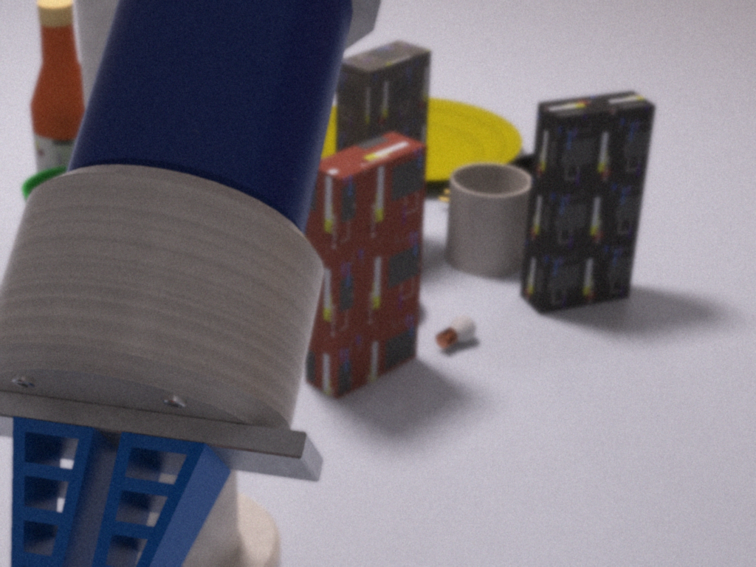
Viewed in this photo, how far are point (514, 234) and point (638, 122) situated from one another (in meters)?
0.164

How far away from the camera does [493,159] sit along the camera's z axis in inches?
55.60

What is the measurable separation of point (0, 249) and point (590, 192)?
0.549 meters

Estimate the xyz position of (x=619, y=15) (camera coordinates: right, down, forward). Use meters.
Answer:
(0.357, -0.396, 1.932)

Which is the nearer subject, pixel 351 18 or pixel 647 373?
pixel 351 18

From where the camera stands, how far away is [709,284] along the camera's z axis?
47.41 inches

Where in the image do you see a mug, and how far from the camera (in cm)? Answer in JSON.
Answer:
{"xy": [487, 219], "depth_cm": 117.6}

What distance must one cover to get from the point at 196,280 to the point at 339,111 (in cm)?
89.3

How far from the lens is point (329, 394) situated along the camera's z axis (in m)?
1.023

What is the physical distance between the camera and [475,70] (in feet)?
5.582

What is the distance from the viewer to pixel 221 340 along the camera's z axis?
271 mm

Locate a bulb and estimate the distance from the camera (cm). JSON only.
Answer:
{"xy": [457, 331], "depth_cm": 108.4}

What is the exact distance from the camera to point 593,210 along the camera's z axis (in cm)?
111.4

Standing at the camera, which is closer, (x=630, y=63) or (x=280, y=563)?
(x=280, y=563)

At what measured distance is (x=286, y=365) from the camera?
28.6 cm

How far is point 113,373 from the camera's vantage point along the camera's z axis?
26.4cm

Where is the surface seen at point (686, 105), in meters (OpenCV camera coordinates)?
(0.381, -0.219, 1.610)

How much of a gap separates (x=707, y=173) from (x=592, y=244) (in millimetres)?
358

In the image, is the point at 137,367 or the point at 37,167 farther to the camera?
the point at 37,167
